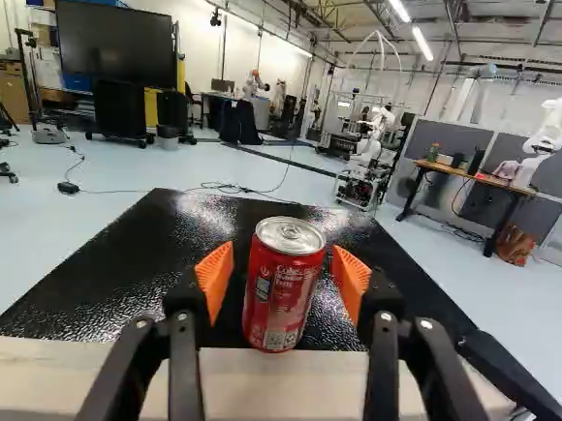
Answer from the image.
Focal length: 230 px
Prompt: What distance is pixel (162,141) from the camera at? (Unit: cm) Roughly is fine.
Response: It's 390 centimeters away.

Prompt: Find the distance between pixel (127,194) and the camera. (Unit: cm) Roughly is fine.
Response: It's about 220 centimeters away.

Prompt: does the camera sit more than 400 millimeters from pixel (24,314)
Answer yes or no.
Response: no

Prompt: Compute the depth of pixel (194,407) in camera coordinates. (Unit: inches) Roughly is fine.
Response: Depth: 3 inches.

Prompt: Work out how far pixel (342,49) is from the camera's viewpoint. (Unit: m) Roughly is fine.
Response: Somewhere near 7.40 meters.

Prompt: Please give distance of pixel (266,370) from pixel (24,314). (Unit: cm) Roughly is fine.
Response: Roughly 22 centimeters.

